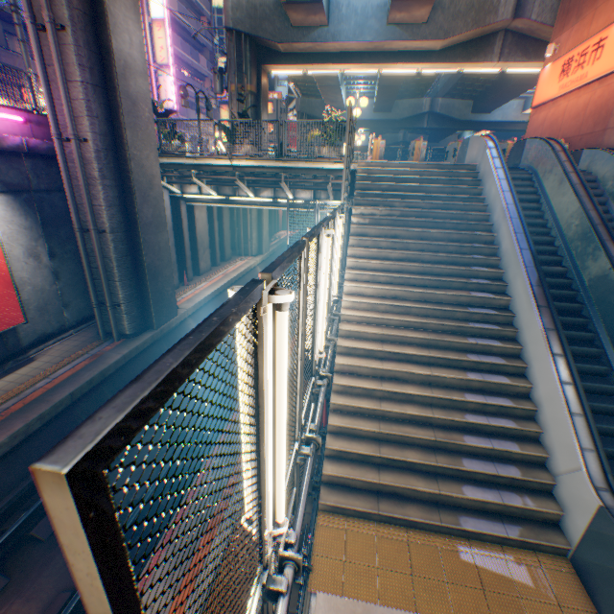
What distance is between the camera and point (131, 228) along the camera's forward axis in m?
10.4

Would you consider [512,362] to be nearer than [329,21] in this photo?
Yes

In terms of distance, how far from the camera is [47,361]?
9.47 m

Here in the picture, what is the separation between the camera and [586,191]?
27.4 ft

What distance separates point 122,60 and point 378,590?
13.6 metres

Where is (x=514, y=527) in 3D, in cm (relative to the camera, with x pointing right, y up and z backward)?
(341, -362, -505)

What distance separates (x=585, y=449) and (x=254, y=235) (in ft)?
71.3

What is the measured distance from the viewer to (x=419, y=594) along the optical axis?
14.3ft

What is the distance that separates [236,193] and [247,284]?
562 inches

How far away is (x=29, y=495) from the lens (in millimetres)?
6957

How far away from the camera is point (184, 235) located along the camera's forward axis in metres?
16.3

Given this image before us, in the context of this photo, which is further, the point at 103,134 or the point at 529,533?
the point at 103,134

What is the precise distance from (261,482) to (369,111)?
4398cm

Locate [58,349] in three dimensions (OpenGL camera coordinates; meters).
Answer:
(-8.20, -1.41, -10.12)

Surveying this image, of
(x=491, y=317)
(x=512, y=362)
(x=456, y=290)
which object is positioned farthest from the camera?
(x=456, y=290)

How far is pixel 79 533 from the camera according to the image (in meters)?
0.57

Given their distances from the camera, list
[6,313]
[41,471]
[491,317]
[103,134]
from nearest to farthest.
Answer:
1. [41,471]
2. [491,317]
3. [6,313]
4. [103,134]

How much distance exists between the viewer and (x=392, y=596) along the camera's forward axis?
432 centimetres

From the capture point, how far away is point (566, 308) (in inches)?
303

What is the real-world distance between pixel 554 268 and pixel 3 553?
13743 mm

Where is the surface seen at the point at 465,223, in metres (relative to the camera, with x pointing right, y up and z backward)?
(4.55, 2.41, -8.80)

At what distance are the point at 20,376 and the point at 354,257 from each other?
10.0 meters

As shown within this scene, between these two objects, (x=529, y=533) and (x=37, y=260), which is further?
(x=37, y=260)
